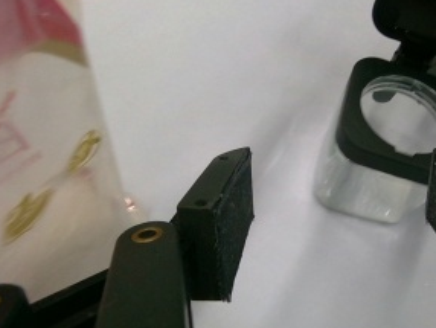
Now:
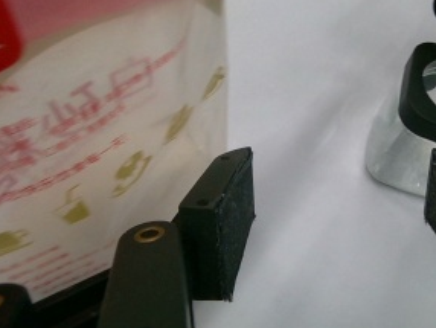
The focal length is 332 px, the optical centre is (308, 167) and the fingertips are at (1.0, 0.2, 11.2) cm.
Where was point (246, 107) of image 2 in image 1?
[180, 134]
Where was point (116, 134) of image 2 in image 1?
out of view
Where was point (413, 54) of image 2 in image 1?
[353, 71]
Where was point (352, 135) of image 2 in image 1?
[301, 156]
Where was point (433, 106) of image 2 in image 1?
[370, 132]
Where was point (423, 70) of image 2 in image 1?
[363, 89]
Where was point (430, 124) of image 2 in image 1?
[367, 152]
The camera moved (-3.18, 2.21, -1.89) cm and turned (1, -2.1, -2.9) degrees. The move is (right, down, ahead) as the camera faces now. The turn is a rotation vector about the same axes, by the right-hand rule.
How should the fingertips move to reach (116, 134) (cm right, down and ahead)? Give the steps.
In image 1: out of view, so can't triangulate
Estimated depth ≈ 11.5 cm
Right of the camera = (x - centre x) * depth / focal length = (116 - 308) * 11.5 / 332 = -6.7 cm
Down from the camera = (y - centre y) * depth / focal length = (134 - 167) * 11.5 / 332 = -1.1 cm
Offset = (right, down, depth) - fingertips = (-6.7, -1.1, 11.5) - (1.0, 0.2, 11.2) = (-7.7, -1.3, 0.3) cm
Between the fingers? no
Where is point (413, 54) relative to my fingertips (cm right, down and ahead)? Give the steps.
In image 1: (353, 71)
Lens distortion: small
Without the rotation = (353, 71) rotated by (-1, 2.1, 2.9) degrees = (370, 79)
Disparity in x = 370 - 413 = -43 px
Pixels from centre = 370 - 308 = 62 px
Depth = (focal length * move right - pixels from centre * move ahead) / disparity = (332 * (-3.18) - 62 * (-1.89)) / (-43) = (-1055.76 - (-117.18)) / (-43) = -938.58 / (-43) = 21.8 cm
Right of the camera = (x - centre x) * depth / focal length = (413 - 308) * 21.8 / 332 = 6.9 cm
Down from the camera = (y - centre y) * depth / focal length = (54 - 167) * 21.8 / 332 = -7.4 cm
Offset = (right, down, depth) - fingertips = (6.9, -7.4, 21.8) - (1.0, 0.2, 11.2) = (5.9, -7.6, 10.6) cm
Between the fingers? no
